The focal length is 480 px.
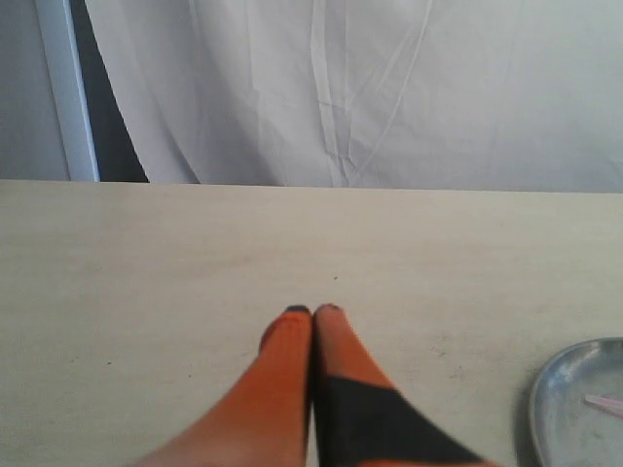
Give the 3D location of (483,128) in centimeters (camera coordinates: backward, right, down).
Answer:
(-77.6, 27.8, -13.3)

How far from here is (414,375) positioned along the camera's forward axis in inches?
15.07

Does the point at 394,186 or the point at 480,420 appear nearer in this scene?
the point at 480,420

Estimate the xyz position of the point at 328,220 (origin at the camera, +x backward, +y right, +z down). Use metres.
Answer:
(-0.598, 0.023, 0.011)

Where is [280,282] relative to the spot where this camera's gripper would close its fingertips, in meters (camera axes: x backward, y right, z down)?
(-0.362, -0.032, 0.040)

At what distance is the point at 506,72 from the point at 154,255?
1.892ft

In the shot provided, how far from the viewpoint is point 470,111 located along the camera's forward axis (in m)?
0.762

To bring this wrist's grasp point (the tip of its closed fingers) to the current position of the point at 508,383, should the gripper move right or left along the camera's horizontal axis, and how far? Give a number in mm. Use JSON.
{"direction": "right", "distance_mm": 154}

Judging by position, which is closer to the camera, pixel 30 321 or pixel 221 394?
pixel 221 394

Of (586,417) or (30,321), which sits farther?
(30,321)

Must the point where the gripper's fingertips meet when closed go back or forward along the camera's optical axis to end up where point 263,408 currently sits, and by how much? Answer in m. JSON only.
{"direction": "back", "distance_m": 0.047}

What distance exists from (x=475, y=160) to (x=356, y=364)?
76.9 centimetres

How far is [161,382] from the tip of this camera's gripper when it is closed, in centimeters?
28.7

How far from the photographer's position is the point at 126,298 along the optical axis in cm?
45.0

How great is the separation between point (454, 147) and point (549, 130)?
151mm

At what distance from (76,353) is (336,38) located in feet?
1.786

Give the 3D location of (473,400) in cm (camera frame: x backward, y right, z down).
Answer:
(-36.4, 12.3, 14.3)

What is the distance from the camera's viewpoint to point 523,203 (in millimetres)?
661

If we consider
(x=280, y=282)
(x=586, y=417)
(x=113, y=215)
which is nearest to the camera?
(x=586, y=417)

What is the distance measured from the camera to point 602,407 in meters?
0.352

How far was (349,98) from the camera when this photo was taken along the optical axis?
2.478 ft

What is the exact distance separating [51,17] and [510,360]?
2.987 feet

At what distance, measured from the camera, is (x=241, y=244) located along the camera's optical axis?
0.541 meters

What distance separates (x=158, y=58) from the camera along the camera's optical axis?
737 mm

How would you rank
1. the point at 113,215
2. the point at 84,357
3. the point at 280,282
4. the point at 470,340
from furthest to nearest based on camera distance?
the point at 113,215
the point at 280,282
the point at 470,340
the point at 84,357

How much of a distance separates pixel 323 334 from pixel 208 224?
49.8 centimetres

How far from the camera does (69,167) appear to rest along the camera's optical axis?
995 mm
